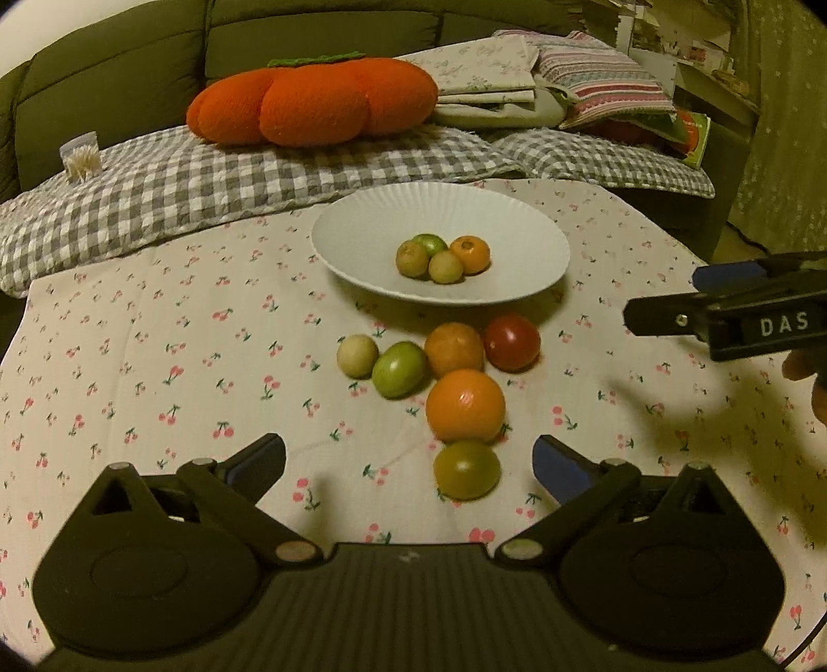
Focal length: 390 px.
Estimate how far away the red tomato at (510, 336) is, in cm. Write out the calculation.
True span: about 3.7 cm
Edges: (506, 314), (518, 372)
Span in pixels = sqrt((518 - 506)^2 + (372 - 314)^2) = 59 px
Distance from the camera = focal length * true span / span in pixels = 390 * 3.7 / 59 = 24.5 cm
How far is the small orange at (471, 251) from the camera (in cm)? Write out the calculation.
True span: about 3.3 cm
Edges: (462, 236), (483, 271)
Span in pixels = sqrt((483 - 462)^2 + (271 - 236)^2) = 41 px
Distance from the camera = focal length * true span / span in pixels = 390 * 3.3 / 41 = 31.4 cm
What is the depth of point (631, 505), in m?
0.078
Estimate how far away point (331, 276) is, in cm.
31.4
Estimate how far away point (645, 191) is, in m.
0.582
